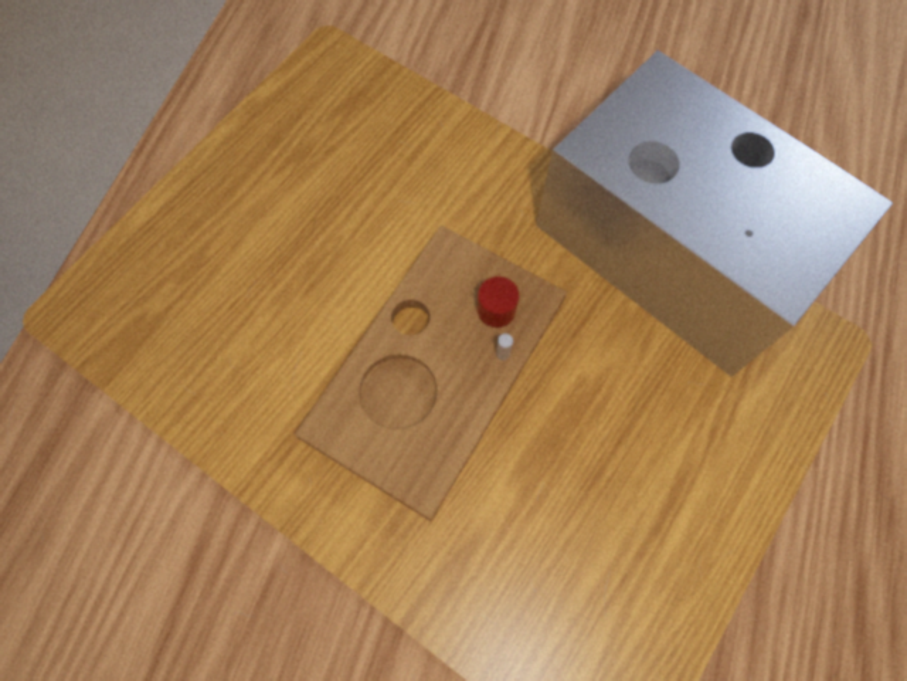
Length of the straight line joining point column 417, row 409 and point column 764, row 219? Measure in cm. Around 19.7 cm.
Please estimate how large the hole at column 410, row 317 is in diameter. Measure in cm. Around 2.2 cm.
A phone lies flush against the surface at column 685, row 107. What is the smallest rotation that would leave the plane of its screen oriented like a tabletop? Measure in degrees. Around 0°.
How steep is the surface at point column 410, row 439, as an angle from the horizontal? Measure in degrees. Around 0°.
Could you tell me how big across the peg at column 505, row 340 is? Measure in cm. Around 0.7 cm.
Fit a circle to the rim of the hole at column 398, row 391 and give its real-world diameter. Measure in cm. Around 4.2 cm.
